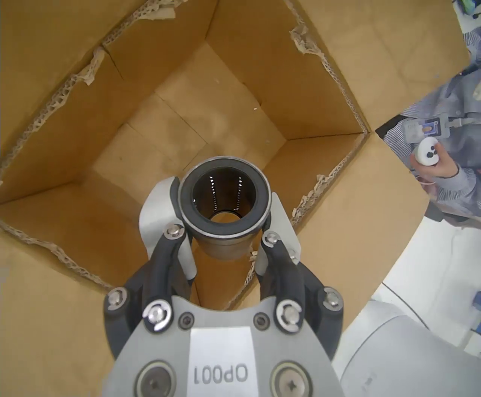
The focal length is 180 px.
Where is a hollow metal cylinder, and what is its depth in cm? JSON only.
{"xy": [231, 186], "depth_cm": 12.5}
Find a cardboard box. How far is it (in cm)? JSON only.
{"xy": [284, 86], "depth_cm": 23.7}
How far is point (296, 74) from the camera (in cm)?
20.6
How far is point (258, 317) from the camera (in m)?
0.062
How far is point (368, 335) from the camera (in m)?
0.305
